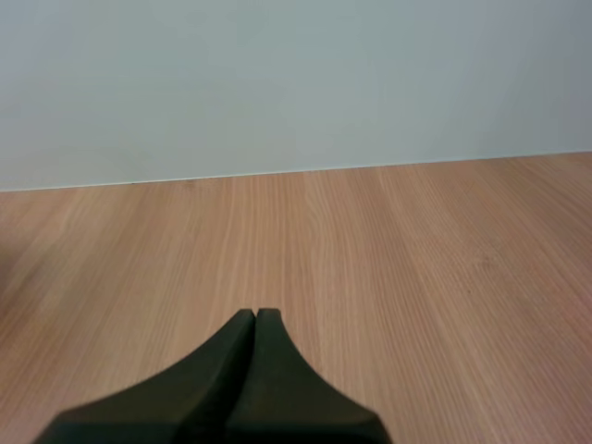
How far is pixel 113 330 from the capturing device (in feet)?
0.84

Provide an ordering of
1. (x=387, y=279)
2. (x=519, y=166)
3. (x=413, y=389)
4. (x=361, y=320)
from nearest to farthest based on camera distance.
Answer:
1. (x=413, y=389)
2. (x=361, y=320)
3. (x=387, y=279)
4. (x=519, y=166)

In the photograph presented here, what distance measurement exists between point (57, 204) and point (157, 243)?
0.15 meters

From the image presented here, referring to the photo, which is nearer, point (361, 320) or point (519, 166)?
point (361, 320)

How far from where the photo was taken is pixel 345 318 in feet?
0.84

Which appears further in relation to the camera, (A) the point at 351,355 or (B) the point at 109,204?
(B) the point at 109,204

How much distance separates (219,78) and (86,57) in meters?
0.12

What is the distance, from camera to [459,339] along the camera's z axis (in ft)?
0.78

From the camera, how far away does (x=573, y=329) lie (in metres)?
0.24

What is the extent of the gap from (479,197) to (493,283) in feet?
0.40

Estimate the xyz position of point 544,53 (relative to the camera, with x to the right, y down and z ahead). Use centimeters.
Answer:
(24.7, -17.4, 35.7)

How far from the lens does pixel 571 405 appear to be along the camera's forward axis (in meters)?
0.20

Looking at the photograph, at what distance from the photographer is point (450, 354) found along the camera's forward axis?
9.04 inches

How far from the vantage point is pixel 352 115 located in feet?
1.26

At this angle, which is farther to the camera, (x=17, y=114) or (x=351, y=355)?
(x=17, y=114)

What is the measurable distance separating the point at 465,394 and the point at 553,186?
0.897 feet

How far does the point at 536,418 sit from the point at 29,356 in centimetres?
32.1

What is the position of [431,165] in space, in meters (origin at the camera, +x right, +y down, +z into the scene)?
(0.155, -0.071, 0.417)

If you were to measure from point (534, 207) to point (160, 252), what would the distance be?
1.166 feet

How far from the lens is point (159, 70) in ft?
1.13

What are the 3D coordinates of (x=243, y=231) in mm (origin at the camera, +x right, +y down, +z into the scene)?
(-51, 6, 339)

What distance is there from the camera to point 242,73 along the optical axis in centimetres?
35.2

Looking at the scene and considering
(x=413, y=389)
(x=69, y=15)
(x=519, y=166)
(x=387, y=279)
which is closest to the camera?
(x=413, y=389)
